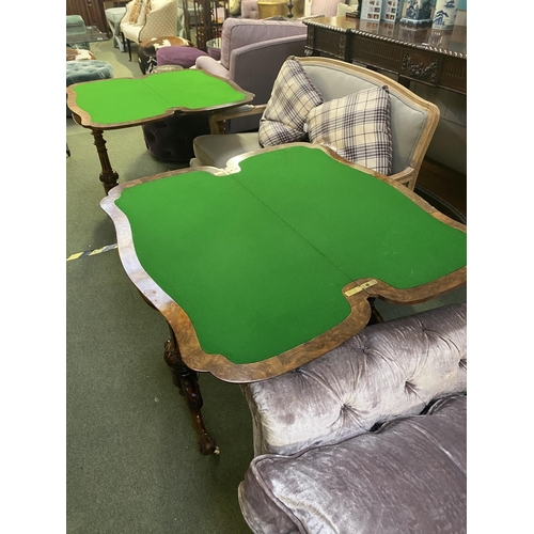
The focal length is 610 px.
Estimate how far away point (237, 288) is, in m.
2.110
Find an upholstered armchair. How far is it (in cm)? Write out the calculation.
Location: (333, 91)
Endpoints: (194, 140), (438, 116)
Span in the image = sqrt((438 - 194)^2 + (140 - 116)^2) = 245 px
Actual span ≈ 126.3 cm
Depth = focal length * actual span / span in the image = 610 * 126.3 / 245 = 314.5 cm
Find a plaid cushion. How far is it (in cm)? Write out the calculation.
Location: (288, 106)
Endpoints: (273, 145), (301, 65)
Span in the image = sqrt((301 - 273)^2 + (145 - 65)^2) = 85 px
Actual span ≈ 48.3 cm
Depth = focal length * actual span / span in the image = 610 * 48.3 / 85 = 346.6 cm
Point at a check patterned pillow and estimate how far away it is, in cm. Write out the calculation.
Location: (356, 128)
Endpoints: (314, 108), (392, 146)
Span in the image = sqrt((392 - 314)^2 + (146 - 108)^2) = 87 px
Actual span ≈ 43.6 cm
Depth = focal length * actual span / span in the image = 610 * 43.6 / 87 = 305.7 cm
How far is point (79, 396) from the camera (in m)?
2.721
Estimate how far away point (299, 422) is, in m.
1.931
